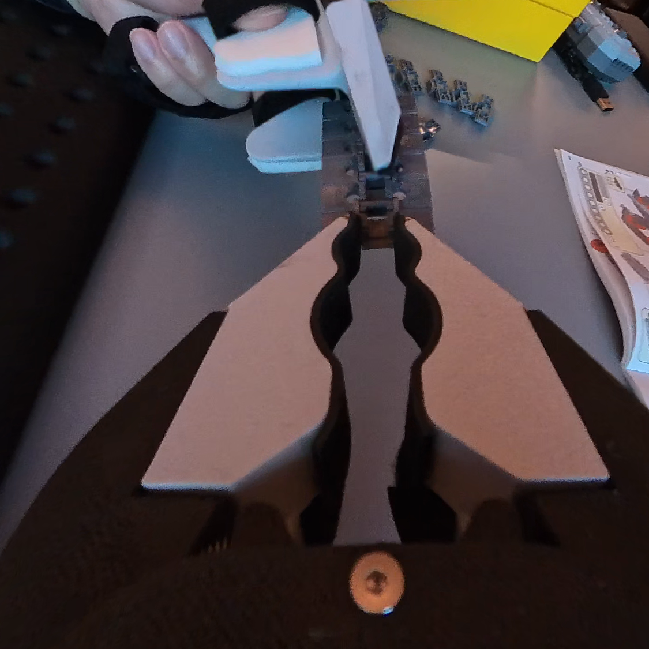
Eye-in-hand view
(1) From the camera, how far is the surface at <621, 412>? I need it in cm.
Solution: 7.0
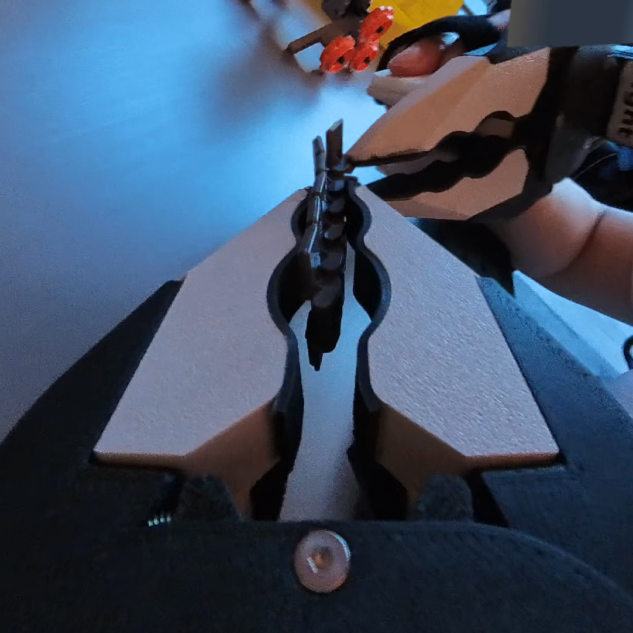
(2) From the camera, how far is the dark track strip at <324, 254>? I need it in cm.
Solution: 11.7
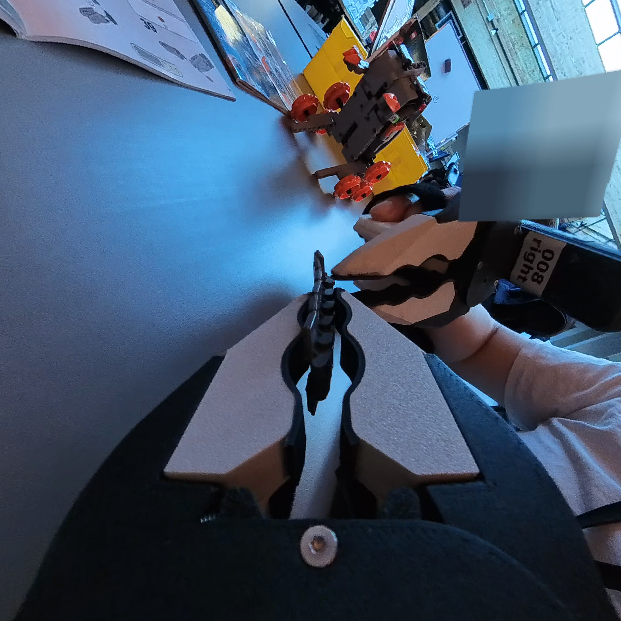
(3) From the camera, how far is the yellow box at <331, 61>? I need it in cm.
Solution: 57.2
